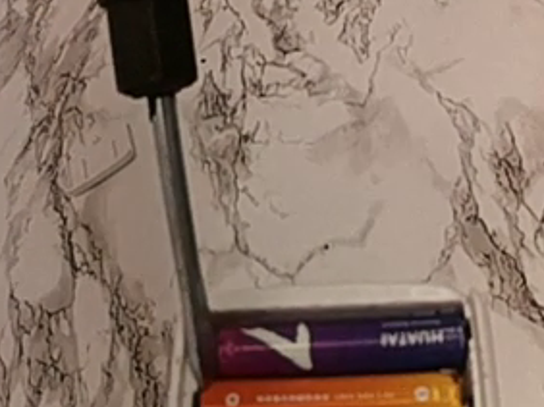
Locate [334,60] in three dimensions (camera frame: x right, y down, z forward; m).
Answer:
(0.035, -0.081, 0.364)

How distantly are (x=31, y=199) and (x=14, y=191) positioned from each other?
22 millimetres

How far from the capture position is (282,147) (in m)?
0.346

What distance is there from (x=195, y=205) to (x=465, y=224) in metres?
0.145

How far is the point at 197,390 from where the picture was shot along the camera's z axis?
104mm

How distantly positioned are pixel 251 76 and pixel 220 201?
3.37 inches

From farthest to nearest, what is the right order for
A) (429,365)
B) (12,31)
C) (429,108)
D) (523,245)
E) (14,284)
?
(12,31) > (14,284) > (429,108) > (523,245) > (429,365)

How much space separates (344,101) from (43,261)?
201 millimetres

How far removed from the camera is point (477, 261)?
0.270m

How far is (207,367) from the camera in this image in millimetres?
106

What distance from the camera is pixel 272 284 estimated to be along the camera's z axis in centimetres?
30.6

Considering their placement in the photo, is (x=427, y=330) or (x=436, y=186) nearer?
(x=427, y=330)

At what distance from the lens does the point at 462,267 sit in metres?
0.272

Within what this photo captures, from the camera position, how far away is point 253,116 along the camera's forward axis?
367 mm

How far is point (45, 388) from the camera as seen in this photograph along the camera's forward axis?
334mm

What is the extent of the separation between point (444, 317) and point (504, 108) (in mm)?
225

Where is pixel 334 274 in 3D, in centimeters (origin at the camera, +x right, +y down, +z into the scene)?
(2.9, 3.3, 29.6)

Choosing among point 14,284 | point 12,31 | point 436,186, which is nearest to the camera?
point 436,186

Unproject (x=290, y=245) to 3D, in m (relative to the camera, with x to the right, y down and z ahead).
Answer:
(0.009, 0.020, 0.314)

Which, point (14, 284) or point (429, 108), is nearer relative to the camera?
point (429, 108)

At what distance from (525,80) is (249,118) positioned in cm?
15.1

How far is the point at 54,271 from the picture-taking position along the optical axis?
14.66 inches

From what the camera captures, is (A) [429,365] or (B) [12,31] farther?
(B) [12,31]
